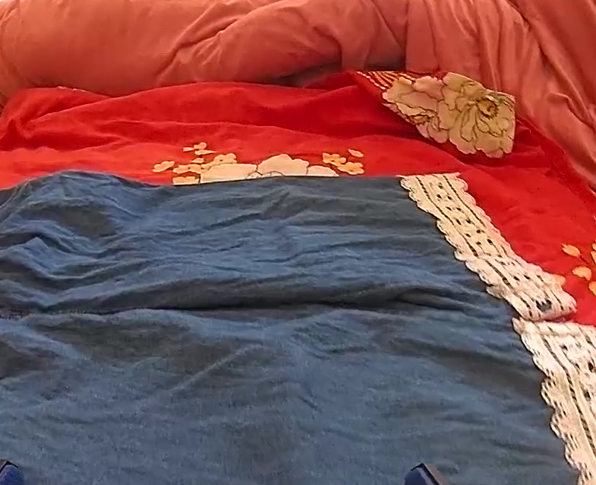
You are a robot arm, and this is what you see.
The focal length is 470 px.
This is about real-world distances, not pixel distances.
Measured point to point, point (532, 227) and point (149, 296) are 12.9 in apart.
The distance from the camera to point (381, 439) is 7.1 in.
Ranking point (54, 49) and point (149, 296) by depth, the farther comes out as point (54, 49).
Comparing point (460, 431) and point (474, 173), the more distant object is point (474, 173).
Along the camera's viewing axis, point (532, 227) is 15.1 in out.
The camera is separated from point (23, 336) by 8.4 in.
